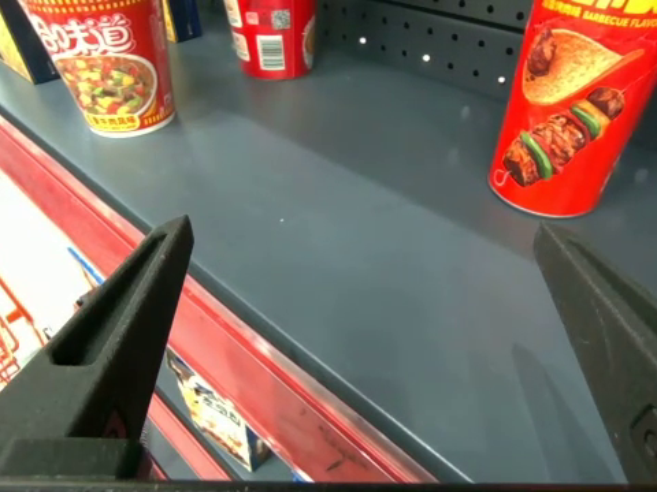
[request] Calculate the distance from the red can at column 578, row 101 to the spot at pixel column 526, row 395.
A) 43.8 cm
B) 12.9 cm
C) 23.8 cm
[reply] B
[request] what depth is the red can at column 578, row 101 at
A) 193.7 cm
B) 42.1 cm
C) 90.3 cm
D) 19.6 cm
[reply] D
[request] Which is the more faraway one, the spot at pixel column 590, row 211 or the spot at pixel column 78, row 85?
A) the spot at pixel column 590, row 211
B) the spot at pixel column 78, row 85
[reply] B
[request] Looking at this photo, what's the depth of the spot at pixel column 199, row 104?
A) 48.7 cm
B) 104.1 cm
C) 71.2 cm
D) 33.4 cm
[reply] D
[request] Guess how far the spot at pixel column 501, row 422 is from the lens.
A) 7.0 cm
B) 10.7 cm
C) 16.5 cm
D) 4.5 cm
[reply] C
